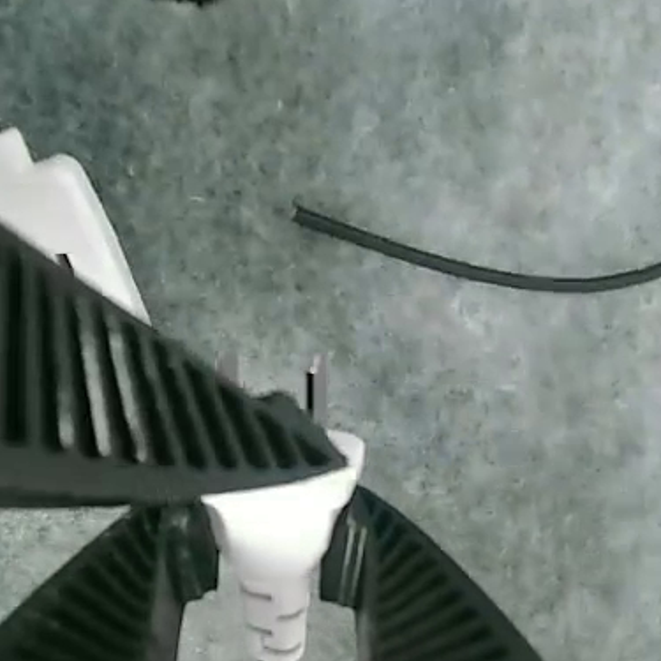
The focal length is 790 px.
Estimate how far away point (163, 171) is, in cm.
17.2
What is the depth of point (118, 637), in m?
0.093
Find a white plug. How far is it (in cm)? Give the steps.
Pixel: (274, 531)
Edge pixels: (213, 518), (322, 553)
Size in pixels = sqrt((322 - 213)^2 + (553 - 518)^2) = 114 px
True size: about 1.7 cm
Depth = focal length * true size / size in pixels = 790 * 1.7 / 114 = 11.8 cm
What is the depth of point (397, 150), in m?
0.179
